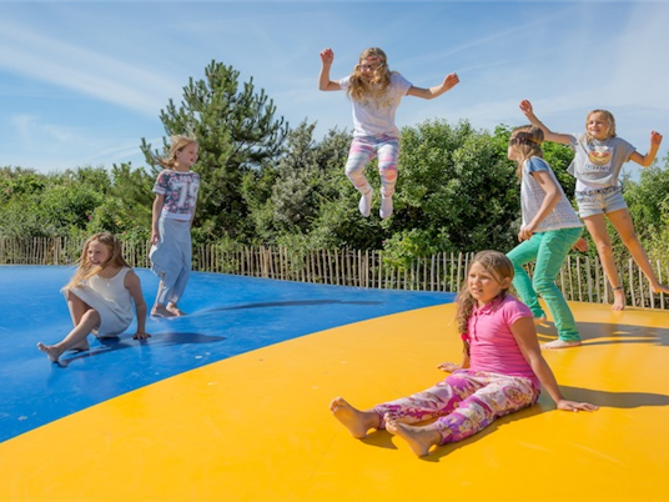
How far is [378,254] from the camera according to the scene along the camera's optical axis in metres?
9.49

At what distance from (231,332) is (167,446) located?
2285 millimetres

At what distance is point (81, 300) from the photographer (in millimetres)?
4171

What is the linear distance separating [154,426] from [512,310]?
1.75m

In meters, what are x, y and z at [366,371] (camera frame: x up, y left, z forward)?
(-0.70, -0.18, 3.12)

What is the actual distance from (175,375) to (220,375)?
0.32m

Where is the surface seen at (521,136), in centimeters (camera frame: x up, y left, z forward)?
(77, -125, 361)

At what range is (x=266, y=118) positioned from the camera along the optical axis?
1413cm

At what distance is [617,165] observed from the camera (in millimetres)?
4417

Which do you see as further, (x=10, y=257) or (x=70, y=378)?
(x=10, y=257)

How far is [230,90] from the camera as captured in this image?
44.5ft

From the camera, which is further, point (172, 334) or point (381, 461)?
point (172, 334)

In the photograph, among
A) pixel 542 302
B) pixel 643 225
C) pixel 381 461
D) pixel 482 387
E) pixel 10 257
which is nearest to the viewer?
pixel 381 461

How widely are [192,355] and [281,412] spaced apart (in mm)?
1497

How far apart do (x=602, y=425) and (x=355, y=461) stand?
1.06m

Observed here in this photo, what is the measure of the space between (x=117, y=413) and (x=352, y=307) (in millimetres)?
3360

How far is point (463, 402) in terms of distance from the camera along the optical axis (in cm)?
230

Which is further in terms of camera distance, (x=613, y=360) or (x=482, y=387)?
(x=613, y=360)

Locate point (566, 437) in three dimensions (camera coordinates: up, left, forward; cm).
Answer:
(-74, -92, 213)

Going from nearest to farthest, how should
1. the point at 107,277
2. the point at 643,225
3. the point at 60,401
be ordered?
the point at 60,401 → the point at 107,277 → the point at 643,225

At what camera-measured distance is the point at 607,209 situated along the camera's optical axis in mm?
4624

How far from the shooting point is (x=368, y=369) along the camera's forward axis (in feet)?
10.4

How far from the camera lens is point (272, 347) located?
3891mm
